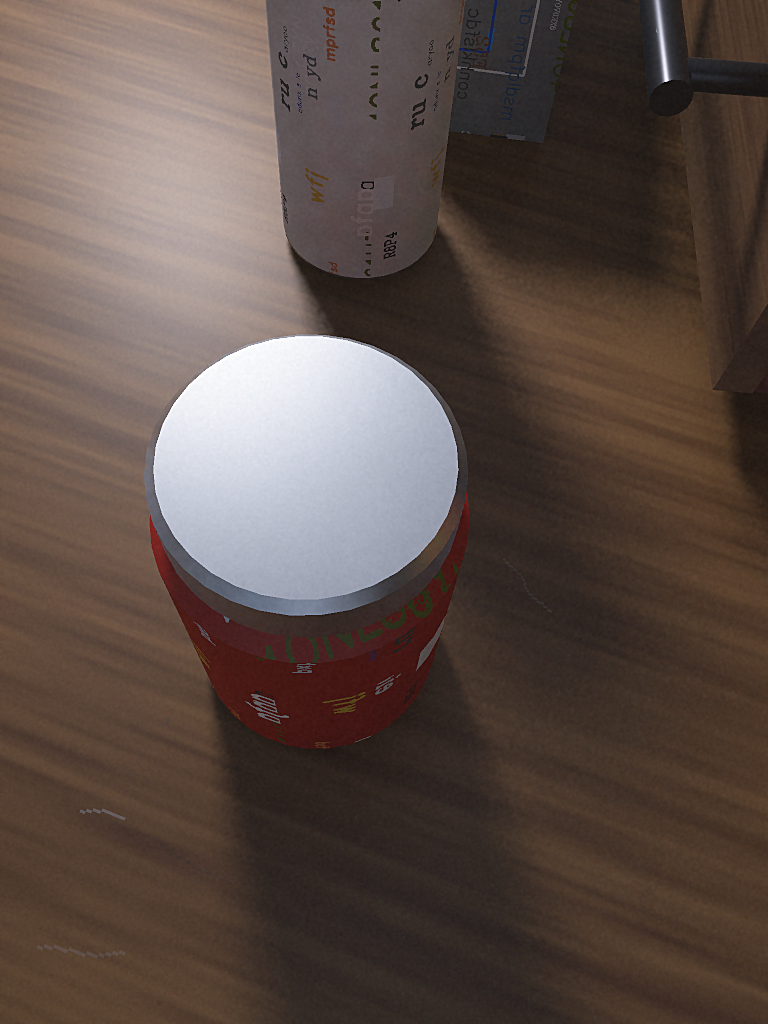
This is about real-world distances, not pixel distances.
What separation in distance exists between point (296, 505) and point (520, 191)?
0.709ft

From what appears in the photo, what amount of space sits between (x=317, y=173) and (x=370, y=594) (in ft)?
0.529

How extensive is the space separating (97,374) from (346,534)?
6.36 inches

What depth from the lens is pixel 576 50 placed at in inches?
14.21

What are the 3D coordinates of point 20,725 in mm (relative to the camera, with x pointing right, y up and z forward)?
(-94, -55, 231)

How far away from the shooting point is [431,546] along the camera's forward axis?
15.1 cm

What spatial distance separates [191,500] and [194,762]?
10.2 centimetres

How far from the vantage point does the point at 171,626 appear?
0.802 ft

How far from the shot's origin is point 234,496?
15.3cm

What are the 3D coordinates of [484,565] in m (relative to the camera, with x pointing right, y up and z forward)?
(0.029, -0.015, 0.256)

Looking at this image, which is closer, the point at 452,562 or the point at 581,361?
the point at 452,562

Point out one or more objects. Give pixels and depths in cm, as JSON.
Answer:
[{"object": "jar", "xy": [310, 531], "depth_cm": 15.1}]

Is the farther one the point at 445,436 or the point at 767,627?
the point at 767,627

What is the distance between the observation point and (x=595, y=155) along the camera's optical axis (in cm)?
33.4

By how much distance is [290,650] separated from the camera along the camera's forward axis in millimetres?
160

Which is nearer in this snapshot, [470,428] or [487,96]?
[470,428]

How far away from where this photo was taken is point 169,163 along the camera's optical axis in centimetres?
32.3

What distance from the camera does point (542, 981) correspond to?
209 millimetres
